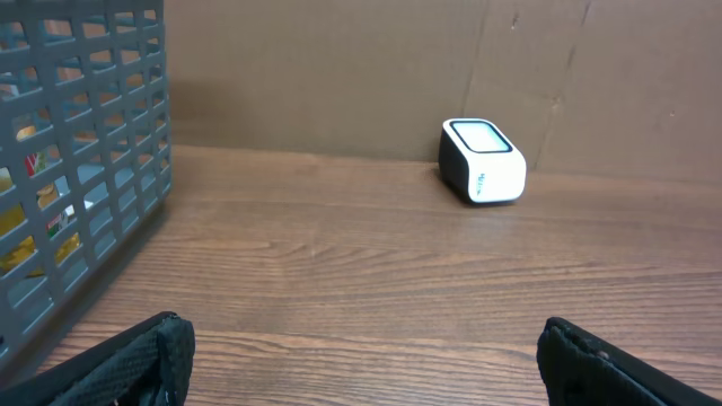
Q: Seen from my wrist camera, is the blue-grey basket near (84, 45) above or below my line, and how far?
A: I'd say 61 millimetres up.
Q: Estimate how far the blue-grey basket near (84, 45) sits to the left or right of the gripper tips.
A: 181 millimetres to the left, roughly.
Q: What distance along the pointing axis separates the jaws from the blue-grey basket near (84, 45)?
A: Still 186 millimetres.
